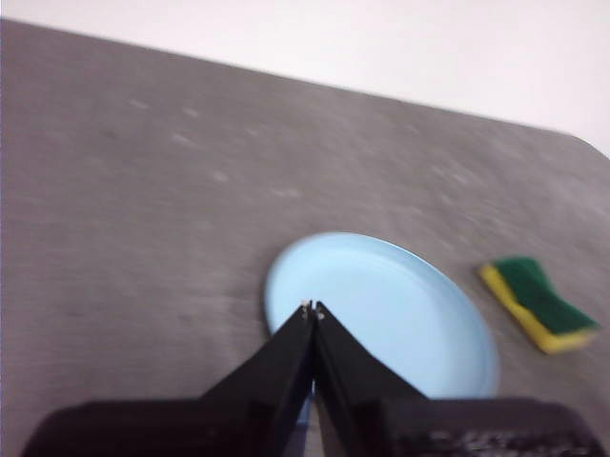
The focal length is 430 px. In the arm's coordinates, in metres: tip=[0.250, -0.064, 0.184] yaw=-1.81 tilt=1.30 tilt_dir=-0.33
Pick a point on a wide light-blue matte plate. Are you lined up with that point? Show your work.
Wide light-blue matte plate: at (396, 304)
Going straight down, the gripper lands: below the picture
Error right in the picture ≈ 0.136 m
Error up in the picture ≈ 0.194 m
Picture right, in the arm's axes = (cos(yaw), sin(yaw)) = (cos(-1.81), sin(-1.81)) = (-0.237, -0.972)
Picture up, in the arm's axes = (-sin(yaw), cos(yaw)) = (0.972, -0.237)
Move = error right × picture right + error up × picture up = 0.136 × (-0.237, -0.972) + 0.194 × (0.972, -0.237) = (0.156, -0.178) m
Target = tip + move = (0.250, -0.064) + (0.156, -0.178) = (0.406, -0.242) m
Distance to move = √(0.156² + (-0.178)²) = 0.237 m
Lined up (within 0.02 m)? 0.237 ≥ 0.02, so no
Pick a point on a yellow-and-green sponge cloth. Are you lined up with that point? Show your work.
Yellow-and-green sponge cloth: at (556, 326)
Going straight down, the gripper lands: below the picture
Error right in the picture ≈ 0.303 m
Error up in the picture ≈ 0.200 m
Picture right, in the arm's axes = (cos(yaw), sin(yaw)) = (cos(-1.81), sin(-1.81)) = (-0.237, -0.972)
Picture up, in the arm's axes = (-sin(yaw), cos(yaw)) = (0.972, -0.237)
Move = error right × picture right + error up × picture up = 0.303 × (-0.237, -0.972) + 0.200 × (0.972, -0.237) = (0.123, -0.342) m
Target = tip + move = (0.250, -0.064) + (0.123, -0.342) = (0.373, -0.406) m
Distance to move = √(0.123² + (-0.342)²) = 0.363 m
Lined up (within 0.02 m)? 0.363 ≥ 0.02, so no
